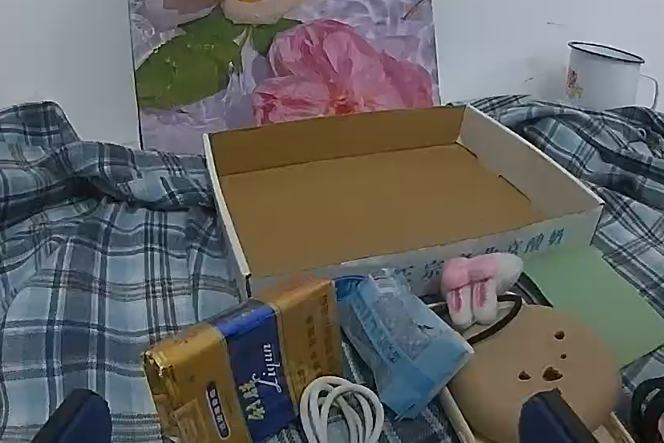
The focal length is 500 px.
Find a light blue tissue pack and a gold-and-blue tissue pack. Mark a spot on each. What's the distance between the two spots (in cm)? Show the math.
Light blue tissue pack: at (400, 343), depth ≈ 20.7 cm
Gold-and-blue tissue pack: at (244, 384), depth ≈ 18.5 cm
Difference across the image ≈ 6.5 cm
Depth difference = 20.7 - 18.5 = 2.2 cm
Distance = √(difference across the image² + depth difference²) = √(6.5² + 2.2²) = 6.9 cm
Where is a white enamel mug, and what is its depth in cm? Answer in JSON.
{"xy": [605, 75], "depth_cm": 49.0}
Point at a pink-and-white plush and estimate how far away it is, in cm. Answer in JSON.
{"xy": [476, 284], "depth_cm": 23.5}
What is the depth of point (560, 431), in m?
0.098
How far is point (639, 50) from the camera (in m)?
0.628
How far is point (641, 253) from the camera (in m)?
0.303
